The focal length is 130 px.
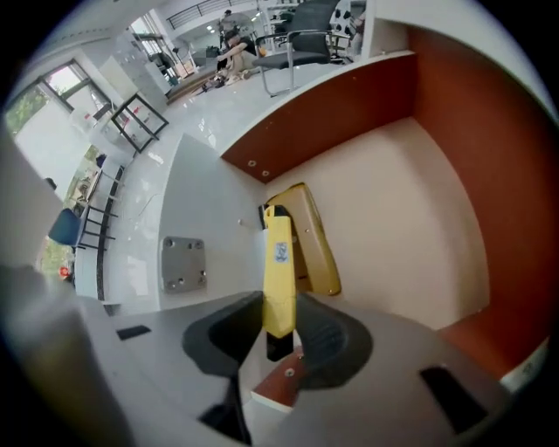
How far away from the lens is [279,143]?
0.539ft

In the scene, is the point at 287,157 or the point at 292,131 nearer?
the point at 292,131

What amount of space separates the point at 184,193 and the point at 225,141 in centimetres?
114.6

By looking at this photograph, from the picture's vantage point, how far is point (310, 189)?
0.196m

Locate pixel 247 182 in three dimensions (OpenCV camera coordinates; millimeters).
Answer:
(-53, -71, 202)

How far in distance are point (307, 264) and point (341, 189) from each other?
0.369 feet

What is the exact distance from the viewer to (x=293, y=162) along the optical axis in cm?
20.4

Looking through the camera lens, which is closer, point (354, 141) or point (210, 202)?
point (210, 202)

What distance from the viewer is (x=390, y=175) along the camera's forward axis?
137mm

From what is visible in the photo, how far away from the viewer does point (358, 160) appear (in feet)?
0.533

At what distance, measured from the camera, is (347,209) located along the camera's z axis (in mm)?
165

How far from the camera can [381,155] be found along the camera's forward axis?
145mm

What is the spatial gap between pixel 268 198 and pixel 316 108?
155 millimetres

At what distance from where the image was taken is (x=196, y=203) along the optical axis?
123 millimetres

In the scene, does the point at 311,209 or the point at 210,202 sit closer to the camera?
the point at 210,202

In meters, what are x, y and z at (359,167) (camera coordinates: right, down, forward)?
(0.110, -0.083, 0.161)

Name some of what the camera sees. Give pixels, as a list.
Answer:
- yellow utility knife (278, 263)

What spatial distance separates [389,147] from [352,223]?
0.123 metres
